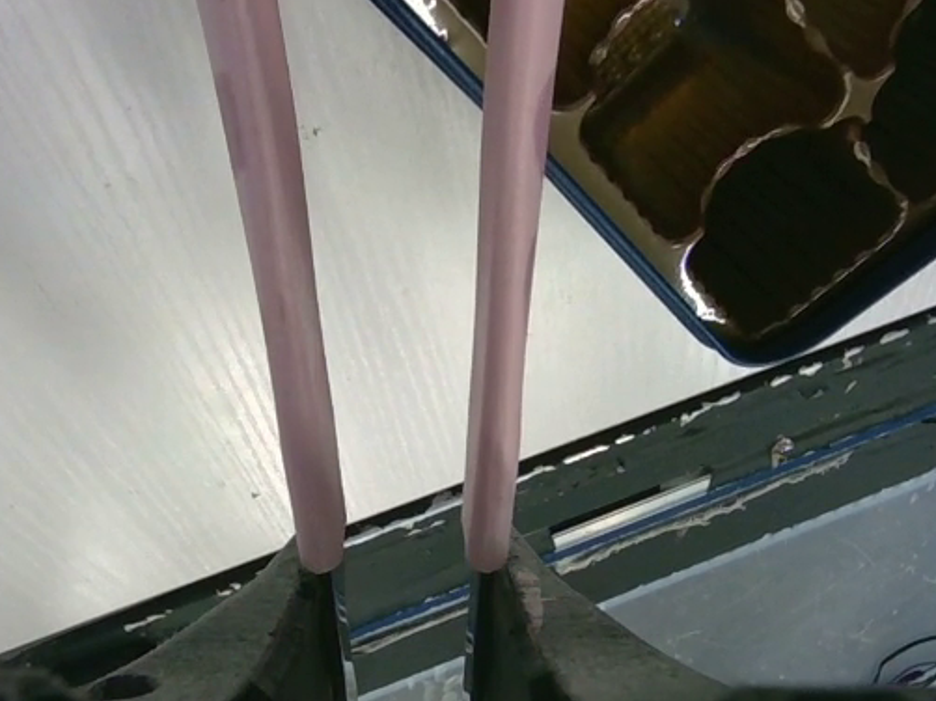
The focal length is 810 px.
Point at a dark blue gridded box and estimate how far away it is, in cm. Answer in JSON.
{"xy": [810, 114], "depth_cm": 15.2}
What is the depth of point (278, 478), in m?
0.254
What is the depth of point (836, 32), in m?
0.144
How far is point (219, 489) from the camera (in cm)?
25.0
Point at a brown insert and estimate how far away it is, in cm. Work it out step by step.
Position in the image: (733, 81)
Opposite edges: (606, 171), (785, 17)
Span in pixels = √((785 - 606)² + (171 - 17)²) = 236 px
Physical span ≈ 4.3 cm
Distance = focal length · physical span / span in pixels = 810 · 4.3 / 236 = 14.8 cm
